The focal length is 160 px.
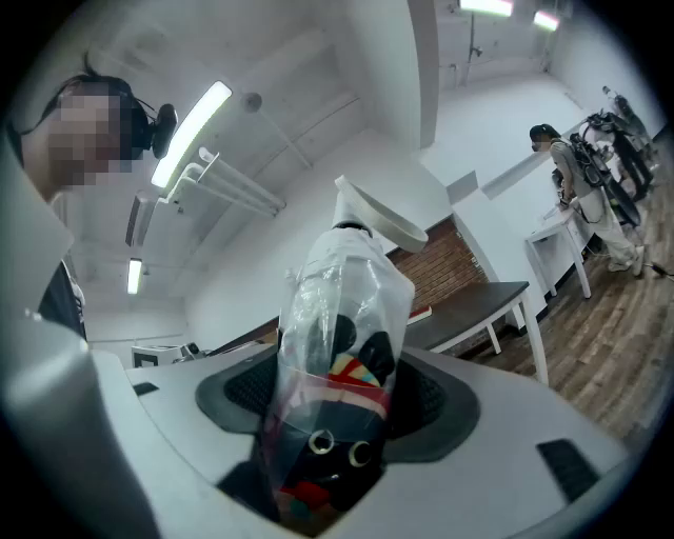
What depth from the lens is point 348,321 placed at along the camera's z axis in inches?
2.28

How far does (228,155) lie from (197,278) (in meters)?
3.036

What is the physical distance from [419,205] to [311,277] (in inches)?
72.08

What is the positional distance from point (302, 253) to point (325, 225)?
460 mm

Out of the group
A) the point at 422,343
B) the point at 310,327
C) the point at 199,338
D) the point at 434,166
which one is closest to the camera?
the point at 310,327

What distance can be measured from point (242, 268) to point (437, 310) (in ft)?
9.048

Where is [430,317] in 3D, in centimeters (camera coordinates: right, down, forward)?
(75.7, 38.9, 111.8)

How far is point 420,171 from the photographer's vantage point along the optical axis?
1.502 metres

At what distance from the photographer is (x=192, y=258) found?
2531 mm

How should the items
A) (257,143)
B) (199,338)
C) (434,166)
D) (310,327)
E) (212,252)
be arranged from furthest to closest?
(199,338) > (212,252) > (257,143) > (434,166) > (310,327)

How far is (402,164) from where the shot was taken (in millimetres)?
1602

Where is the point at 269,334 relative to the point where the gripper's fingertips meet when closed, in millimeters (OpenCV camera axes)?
(-1018, 982, 2179)

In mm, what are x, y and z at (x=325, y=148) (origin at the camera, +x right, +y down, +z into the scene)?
(-123, -1722, 1973)

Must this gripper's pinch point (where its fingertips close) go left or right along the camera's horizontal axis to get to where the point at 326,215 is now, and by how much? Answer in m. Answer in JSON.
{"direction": "left", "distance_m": 0.087}

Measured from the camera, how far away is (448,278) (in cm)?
146.2

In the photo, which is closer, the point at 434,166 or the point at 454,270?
the point at 434,166

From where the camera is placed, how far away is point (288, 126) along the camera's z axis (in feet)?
5.078

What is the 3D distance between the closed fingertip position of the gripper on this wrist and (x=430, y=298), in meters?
1.759

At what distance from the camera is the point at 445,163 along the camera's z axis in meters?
1.225

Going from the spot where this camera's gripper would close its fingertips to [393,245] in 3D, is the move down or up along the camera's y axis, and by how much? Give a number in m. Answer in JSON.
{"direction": "up", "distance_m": 0.288}

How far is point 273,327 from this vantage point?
7.421 ft

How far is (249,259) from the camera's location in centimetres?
242.4

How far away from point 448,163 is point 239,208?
9.288 ft

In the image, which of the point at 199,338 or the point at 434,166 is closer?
the point at 434,166

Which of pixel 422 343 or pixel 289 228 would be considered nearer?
pixel 422 343

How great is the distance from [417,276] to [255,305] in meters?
2.286

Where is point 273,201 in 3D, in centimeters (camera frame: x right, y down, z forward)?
(-87.9, -96.0, 210.4)
